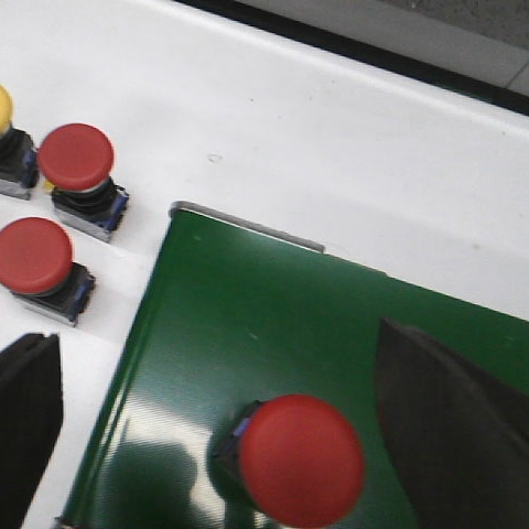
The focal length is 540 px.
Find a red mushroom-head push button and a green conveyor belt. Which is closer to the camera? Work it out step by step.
Red mushroom-head push button: pixel (301, 460), depth ~ 15.9 cm
Green conveyor belt: pixel (303, 332), depth ~ 25.6 cm
Depths: 15.9 < 25.6
Closer: red mushroom-head push button
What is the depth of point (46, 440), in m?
0.10
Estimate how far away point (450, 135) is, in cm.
38.8
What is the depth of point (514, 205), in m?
0.37
